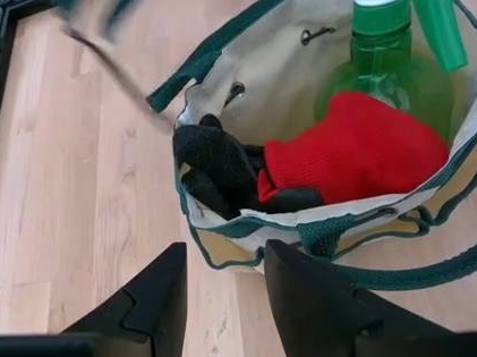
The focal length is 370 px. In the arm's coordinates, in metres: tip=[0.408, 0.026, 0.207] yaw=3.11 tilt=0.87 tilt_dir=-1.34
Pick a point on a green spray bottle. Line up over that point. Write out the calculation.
Green spray bottle: at (384, 61)
Spot straight below the gripper: (283, 331)
Error right in the picture ≈ 0.087 m
Error up in the picture ≈ 0.135 m
Picture right, in the arm's axes = (cos(yaw), sin(yaw)) = (cos(3.11), sin(3.11)) = (-1.000, 0.032)
Picture up, in the arm's axes = (-sin(yaw), cos(yaw)) = (-0.032, -1.000)
Move = error right × picture right + error up × picture up = 0.087 × (-1.000, 0.032) + 0.135 × (-0.032, -1.000) = (-0.091, -0.132) m
Target = tip + move = (0.408, 0.026) + (-0.091, -0.132) = (0.317, -0.106) m
Length of the move = √((-0.091)² + (-0.132)²) = 0.160 m
Already lined up (within 0.02 m)? 0.160 ≥ 0.02, so no
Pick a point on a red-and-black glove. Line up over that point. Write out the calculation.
Red-and-black glove: at (345, 152)
Spot straight below the gripper: (283, 331)
Error right in the picture ≈ 0.053 m
Error up in the picture ≈ 0.076 m
Picture right, in the arm's axes = (cos(yaw), sin(yaw)) = (cos(3.11), sin(3.11)) = (-1.000, 0.032)
Picture up, in the arm's axes = (-sin(yaw), cos(yaw)) = (-0.032, -1.000)
Move = error right × picture right + error up × picture up = 0.053 × (-1.000, 0.032) + 0.076 × (-0.032, -1.000) = (-0.055, -0.074) m
Target = tip + move = (0.408, 0.026) + (-0.055, -0.074) = (0.353, -0.048) m
Length of the move = √((-0.055)² + (-0.074)²) = 0.092 m
Already lined up (within 0.02 m)? 0.092 ≥ 0.02, so no
